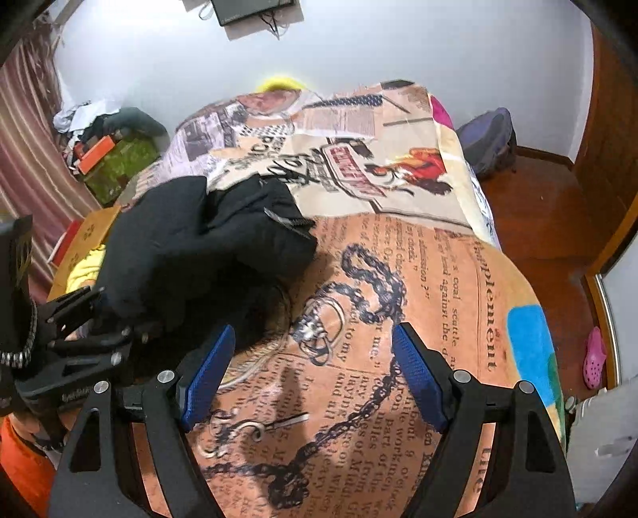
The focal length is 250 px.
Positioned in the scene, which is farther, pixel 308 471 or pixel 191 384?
pixel 308 471

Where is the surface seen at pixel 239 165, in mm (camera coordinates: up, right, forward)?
(170, -124, 390)

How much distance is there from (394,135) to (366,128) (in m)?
0.066

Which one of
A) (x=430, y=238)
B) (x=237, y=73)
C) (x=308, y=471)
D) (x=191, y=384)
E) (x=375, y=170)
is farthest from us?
(x=237, y=73)

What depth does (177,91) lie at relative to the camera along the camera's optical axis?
108.9 cm

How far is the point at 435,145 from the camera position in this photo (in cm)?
44.2

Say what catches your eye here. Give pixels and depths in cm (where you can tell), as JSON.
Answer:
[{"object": "pink shoe", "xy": [594, 359]}, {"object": "garment", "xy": [207, 247]}, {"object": "bed", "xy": [439, 279], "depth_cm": 19.2}, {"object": "dark backpack", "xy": [491, 136], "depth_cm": 85.4}]

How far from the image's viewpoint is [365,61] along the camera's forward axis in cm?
92.4

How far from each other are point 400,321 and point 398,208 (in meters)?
0.138

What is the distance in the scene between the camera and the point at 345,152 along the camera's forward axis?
0.462 metres

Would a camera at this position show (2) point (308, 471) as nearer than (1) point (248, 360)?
Yes

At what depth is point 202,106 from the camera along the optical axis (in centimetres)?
120.1

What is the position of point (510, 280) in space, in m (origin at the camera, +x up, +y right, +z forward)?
(-0.017, 0.210, 0.197)

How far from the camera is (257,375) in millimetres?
169

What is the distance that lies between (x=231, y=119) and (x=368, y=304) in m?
0.607

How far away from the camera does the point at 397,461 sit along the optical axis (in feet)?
0.370

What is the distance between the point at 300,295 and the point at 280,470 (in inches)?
5.56

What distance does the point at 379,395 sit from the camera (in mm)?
143
